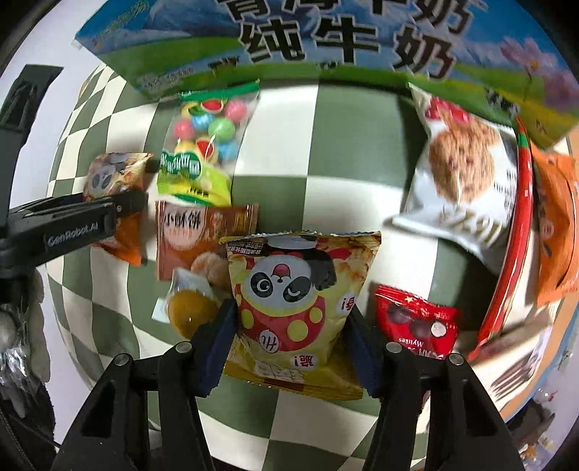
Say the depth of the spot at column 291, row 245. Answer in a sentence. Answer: Measured from the camera, the spot at column 291, row 245 is 95 mm away.
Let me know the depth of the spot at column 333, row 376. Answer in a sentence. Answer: The picture puts the spot at column 333, row 376 at a depth of 94 mm.
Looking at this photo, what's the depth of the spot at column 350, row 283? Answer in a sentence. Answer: The range from the camera to the spot at column 350, row 283 is 88 mm.
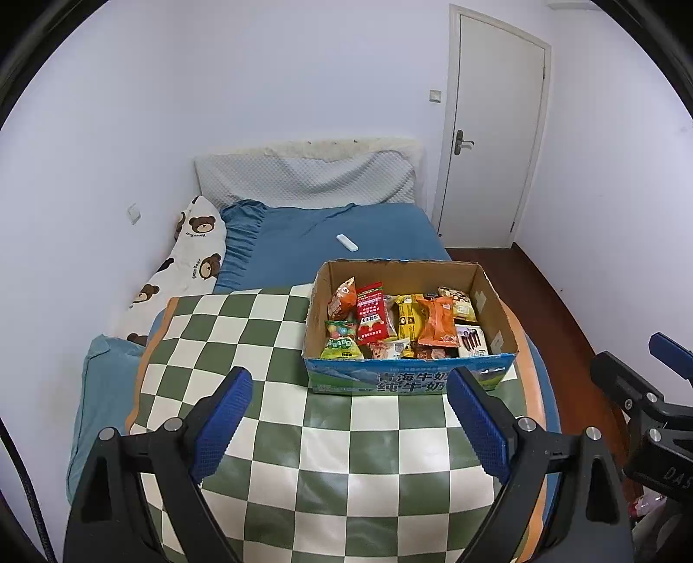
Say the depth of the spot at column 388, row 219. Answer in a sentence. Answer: Measured from the camera, the spot at column 388, row 219 is 1553 mm away.
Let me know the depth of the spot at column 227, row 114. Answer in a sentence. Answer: The picture puts the spot at column 227, row 114 at a depth of 1282 mm.
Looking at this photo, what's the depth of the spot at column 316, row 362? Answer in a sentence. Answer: The range from the camera to the spot at column 316, row 362 is 368 mm.
